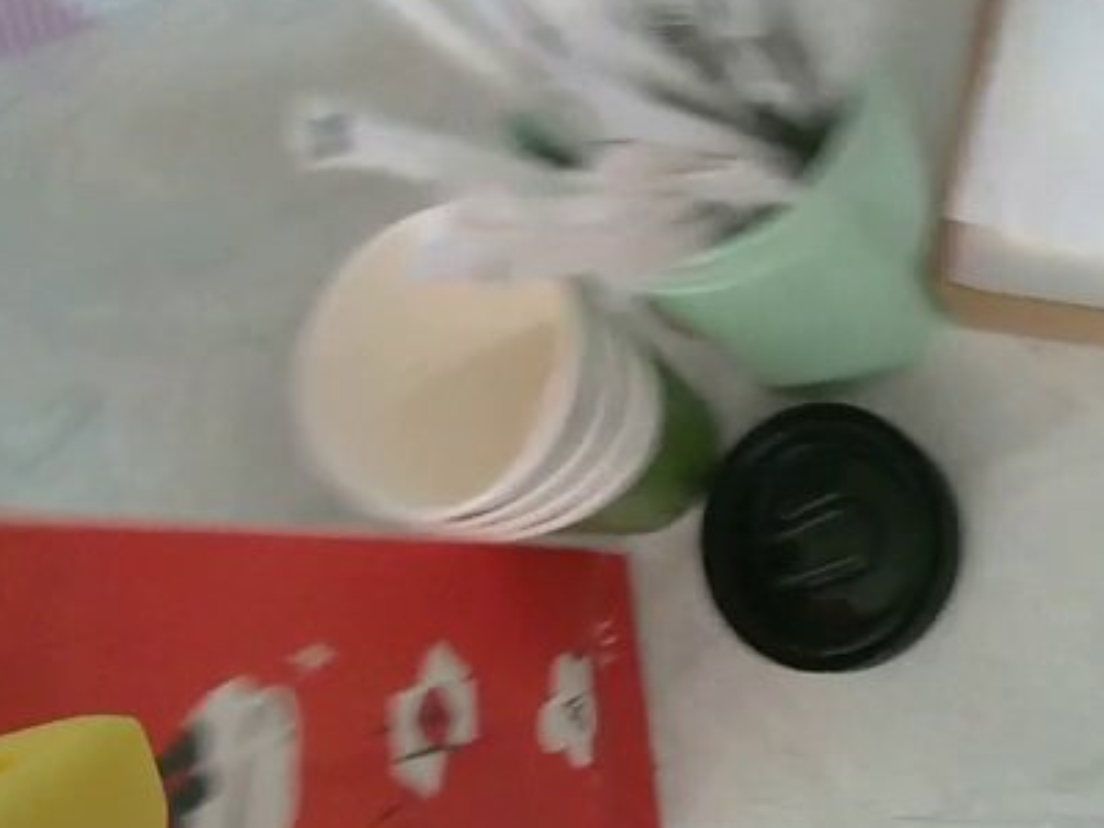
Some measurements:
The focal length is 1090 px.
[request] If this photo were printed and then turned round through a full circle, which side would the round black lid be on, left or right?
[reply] Right.
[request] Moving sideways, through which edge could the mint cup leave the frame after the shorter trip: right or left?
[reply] Right.
